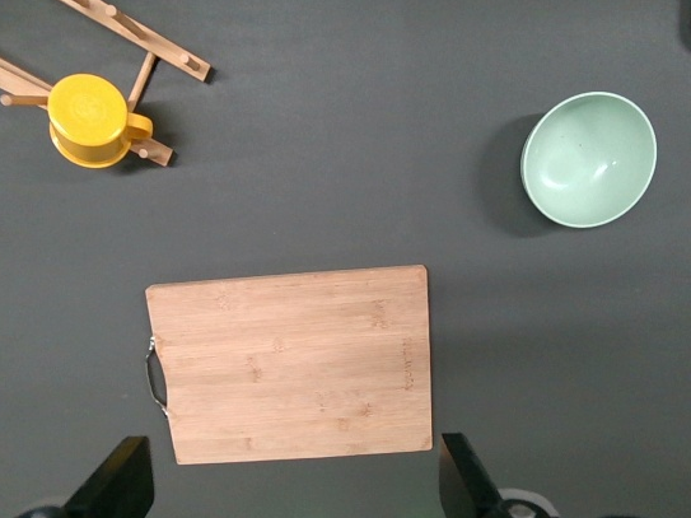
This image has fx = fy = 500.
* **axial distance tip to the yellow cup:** 30.2 centimetres
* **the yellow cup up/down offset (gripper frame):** 17.5 centimetres up
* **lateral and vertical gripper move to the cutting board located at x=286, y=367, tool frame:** 4.1 centimetres left; 8.2 centimetres down
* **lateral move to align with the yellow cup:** 20.6 centimetres left
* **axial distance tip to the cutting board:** 43.2 centimetres
